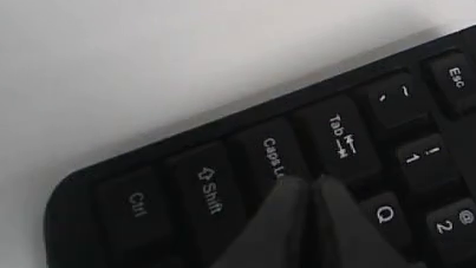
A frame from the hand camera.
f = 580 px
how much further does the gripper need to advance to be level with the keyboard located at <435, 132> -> Around 4.6 cm to go.
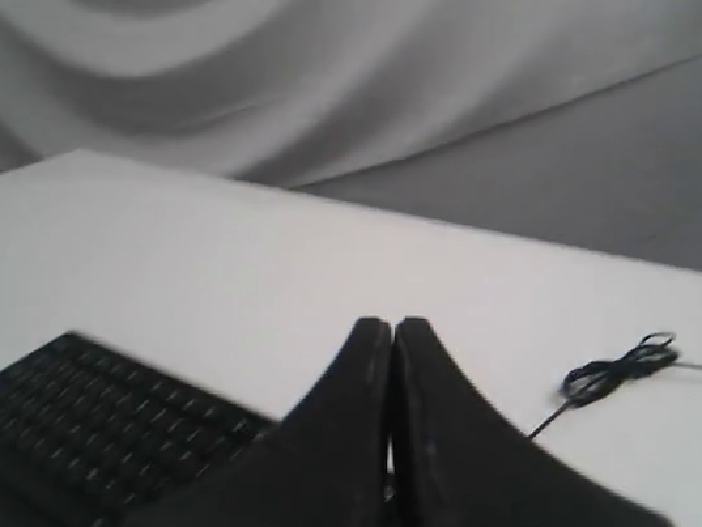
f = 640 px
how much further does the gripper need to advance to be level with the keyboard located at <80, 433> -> Around 25.6 cm to go.
